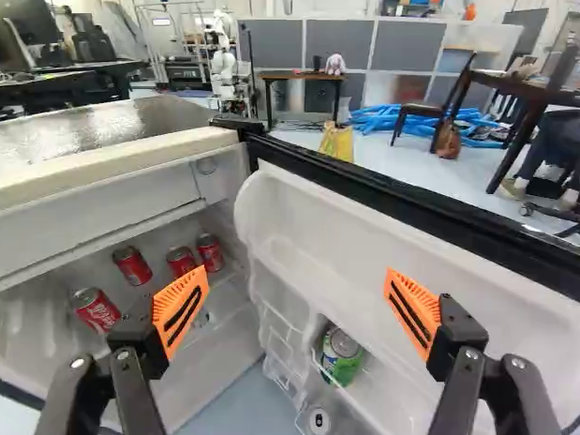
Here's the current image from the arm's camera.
(1) Tell me the distance from the viewpoint to the spot at column 383, row 157. Give it in meters.
Solution: 2.35 m
(2) Estimate the distance that separates the spot at column 383, row 157 and the spot at column 135, row 383. Give it in meters.
Solution: 2.58 m
(3) What's the difference between how far the spot at column 428, row 82 is and how far the spot at column 135, row 383 is from the camera (meters)?
Solution: 2.88 m
